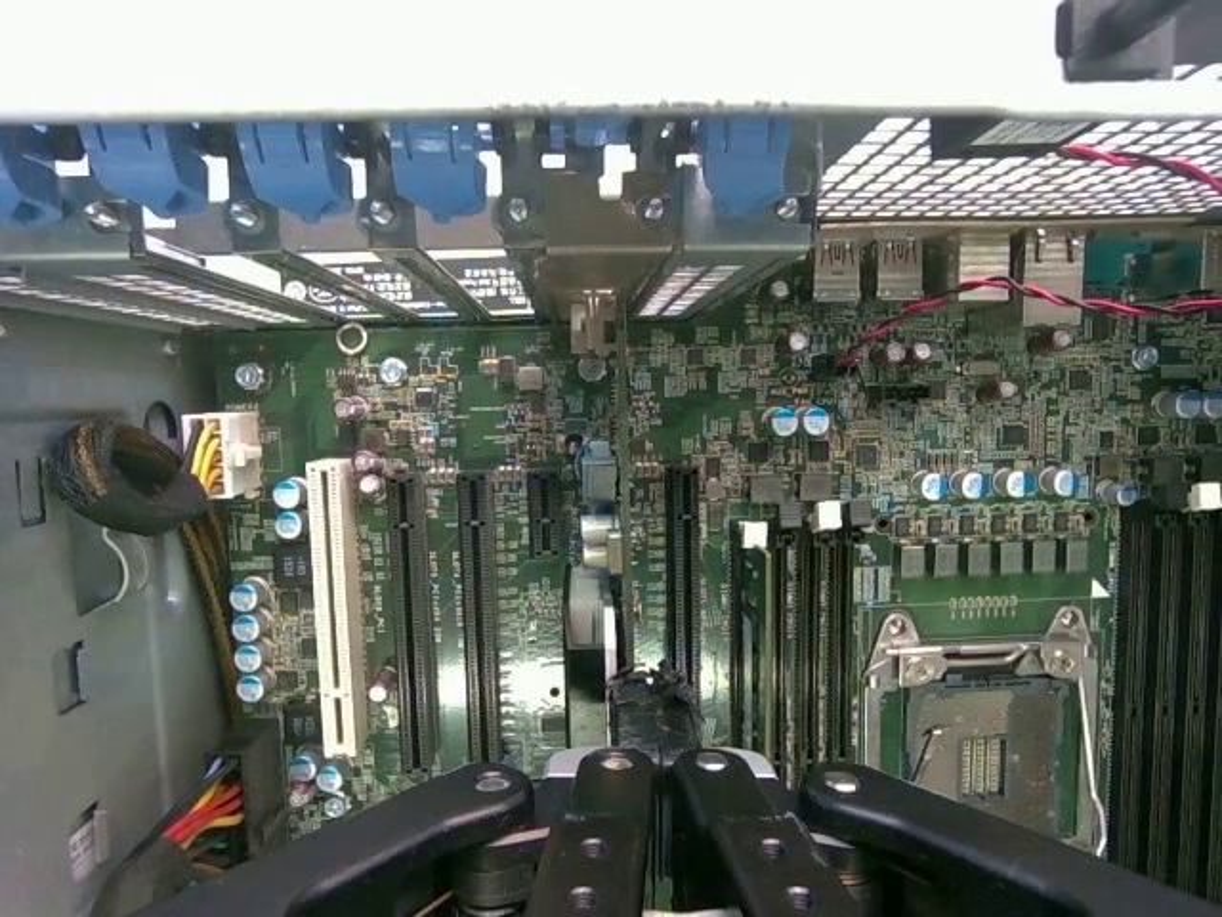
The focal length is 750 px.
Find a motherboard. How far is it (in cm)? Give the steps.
Location: (863, 554)
Opposite edges: (231, 541), (1117, 560)
Span in the image = sqrt((1117 - 231)**2 + (560 - 541)**2) = 886 px
Physical span ~ 27.3 cm
Distance = focal length * physical span / span in the image = 750 * 27.3 / 886 = 23.1 cm
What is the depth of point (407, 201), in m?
0.11
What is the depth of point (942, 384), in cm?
22.8
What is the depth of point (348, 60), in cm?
7.1
